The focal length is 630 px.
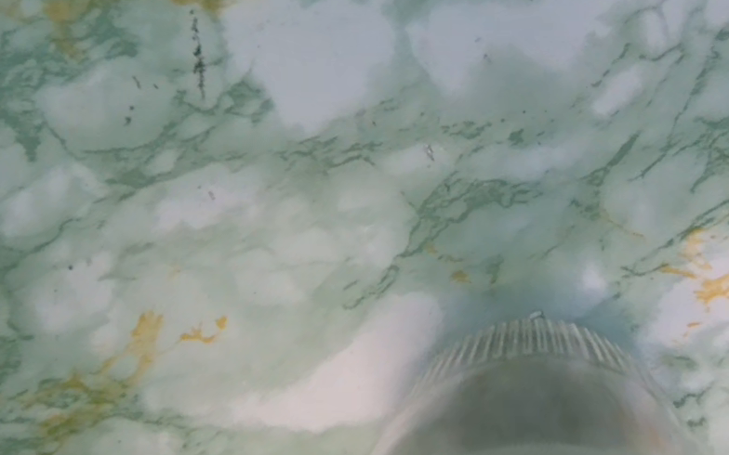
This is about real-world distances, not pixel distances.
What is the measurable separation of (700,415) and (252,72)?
0.521 ft

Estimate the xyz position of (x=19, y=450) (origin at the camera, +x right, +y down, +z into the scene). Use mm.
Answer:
(-93, 59, 204)

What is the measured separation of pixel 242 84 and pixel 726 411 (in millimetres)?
165

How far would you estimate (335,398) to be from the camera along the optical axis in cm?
18.6

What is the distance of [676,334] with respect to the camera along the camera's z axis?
0.541 feet

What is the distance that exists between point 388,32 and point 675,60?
83mm

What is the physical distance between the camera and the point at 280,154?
188 millimetres

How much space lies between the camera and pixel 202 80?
19.3 cm

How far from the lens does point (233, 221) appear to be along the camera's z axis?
191mm

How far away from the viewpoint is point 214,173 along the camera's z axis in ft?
0.63

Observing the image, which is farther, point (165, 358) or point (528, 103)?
point (165, 358)

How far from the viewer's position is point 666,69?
165 mm

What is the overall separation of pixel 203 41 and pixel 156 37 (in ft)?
0.04

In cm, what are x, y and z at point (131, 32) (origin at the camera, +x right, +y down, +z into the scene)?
(-6.2, -5.2, 19.6)

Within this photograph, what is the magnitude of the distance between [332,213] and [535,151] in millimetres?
60

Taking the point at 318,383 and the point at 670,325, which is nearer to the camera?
the point at 670,325

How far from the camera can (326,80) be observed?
185mm

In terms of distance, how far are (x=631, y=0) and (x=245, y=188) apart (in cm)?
12.2

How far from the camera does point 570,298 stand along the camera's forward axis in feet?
0.56

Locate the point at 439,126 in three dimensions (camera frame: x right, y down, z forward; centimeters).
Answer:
(2.3, -2.7, 17.9)
